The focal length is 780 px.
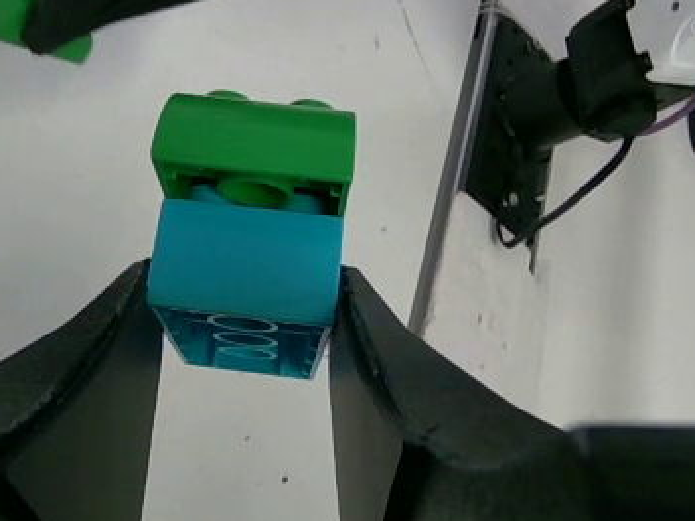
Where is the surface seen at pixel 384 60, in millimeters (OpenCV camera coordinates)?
(27, -148, 565)

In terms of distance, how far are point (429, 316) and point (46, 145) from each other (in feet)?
0.915

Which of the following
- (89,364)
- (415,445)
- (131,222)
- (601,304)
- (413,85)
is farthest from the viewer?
(601,304)

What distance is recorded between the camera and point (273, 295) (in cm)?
12.6

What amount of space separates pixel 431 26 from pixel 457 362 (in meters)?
0.267

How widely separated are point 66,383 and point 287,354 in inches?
2.65

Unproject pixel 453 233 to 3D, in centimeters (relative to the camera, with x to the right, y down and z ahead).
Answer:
(7.5, -2.0, 57.0)

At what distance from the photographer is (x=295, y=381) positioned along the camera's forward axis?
44.5cm

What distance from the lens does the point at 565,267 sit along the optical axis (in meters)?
0.680

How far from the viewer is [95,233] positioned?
377 mm

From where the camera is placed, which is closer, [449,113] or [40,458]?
[40,458]

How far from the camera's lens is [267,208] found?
132mm

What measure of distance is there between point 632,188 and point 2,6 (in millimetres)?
671

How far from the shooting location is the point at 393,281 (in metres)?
0.521

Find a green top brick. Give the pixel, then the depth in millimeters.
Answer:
(253, 145), 123 millimeters

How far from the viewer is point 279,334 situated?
0.136 meters

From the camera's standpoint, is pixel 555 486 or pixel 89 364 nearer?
pixel 555 486

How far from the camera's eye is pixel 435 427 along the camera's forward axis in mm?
78
